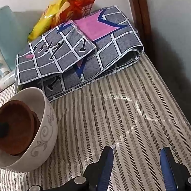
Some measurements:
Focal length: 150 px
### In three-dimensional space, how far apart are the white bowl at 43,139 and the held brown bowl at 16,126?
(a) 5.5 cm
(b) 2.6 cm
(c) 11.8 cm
(a) 5.5 cm

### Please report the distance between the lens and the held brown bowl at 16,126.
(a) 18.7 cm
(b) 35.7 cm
(a) 18.7 cm

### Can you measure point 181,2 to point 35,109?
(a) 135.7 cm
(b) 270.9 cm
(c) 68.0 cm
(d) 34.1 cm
(d) 34.1 cm

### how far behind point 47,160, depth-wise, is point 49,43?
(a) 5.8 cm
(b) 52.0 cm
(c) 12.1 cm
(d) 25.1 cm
(c) 12.1 cm

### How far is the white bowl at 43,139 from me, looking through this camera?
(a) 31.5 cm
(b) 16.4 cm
(b) 16.4 cm

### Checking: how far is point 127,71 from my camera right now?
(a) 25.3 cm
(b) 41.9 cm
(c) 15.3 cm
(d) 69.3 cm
(a) 25.3 cm

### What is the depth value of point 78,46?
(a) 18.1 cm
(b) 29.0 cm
(b) 29.0 cm

